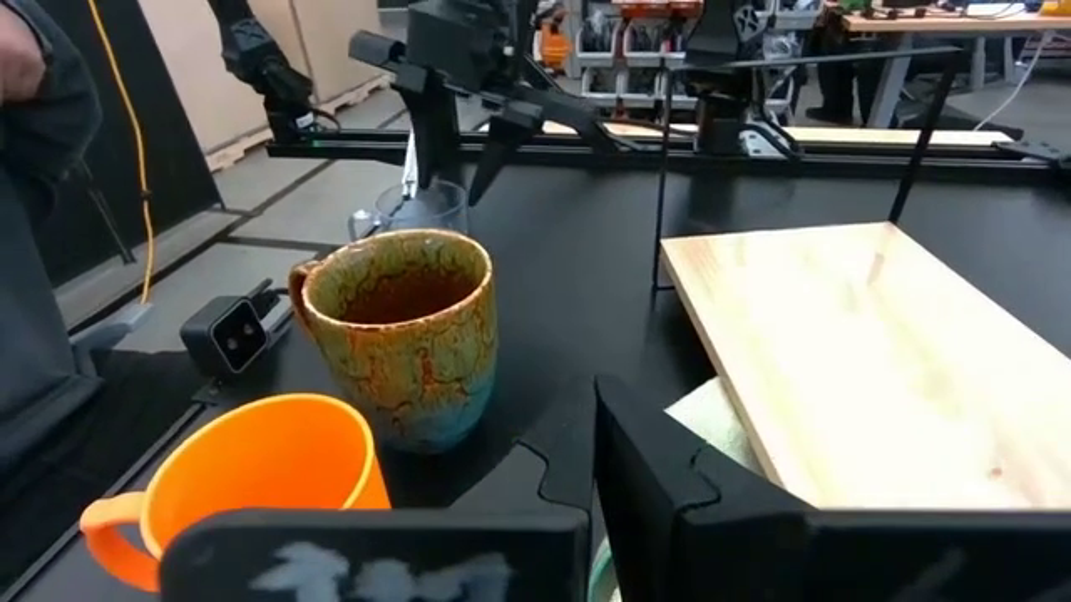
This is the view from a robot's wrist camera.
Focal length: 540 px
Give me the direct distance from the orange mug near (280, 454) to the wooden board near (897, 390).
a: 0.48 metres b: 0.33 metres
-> b: 0.33 metres
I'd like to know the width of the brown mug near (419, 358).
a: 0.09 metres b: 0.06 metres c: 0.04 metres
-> a: 0.09 metres
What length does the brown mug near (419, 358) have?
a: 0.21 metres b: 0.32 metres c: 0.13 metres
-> c: 0.13 metres
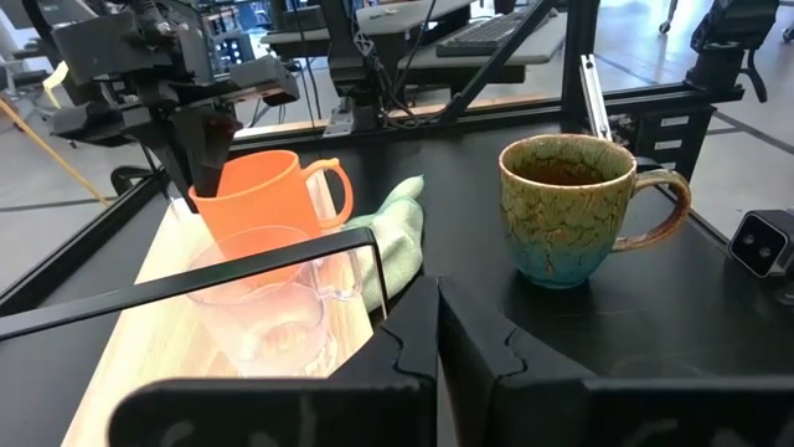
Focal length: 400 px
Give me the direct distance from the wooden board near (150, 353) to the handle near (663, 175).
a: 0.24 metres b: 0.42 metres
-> b: 0.42 metres
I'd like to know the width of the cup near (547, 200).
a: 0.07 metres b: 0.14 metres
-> b: 0.14 metres
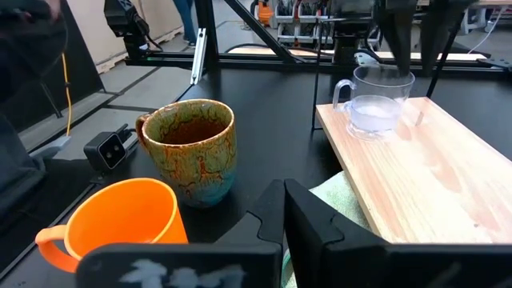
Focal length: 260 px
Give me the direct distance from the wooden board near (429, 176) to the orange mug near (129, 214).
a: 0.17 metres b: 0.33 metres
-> b: 0.33 metres
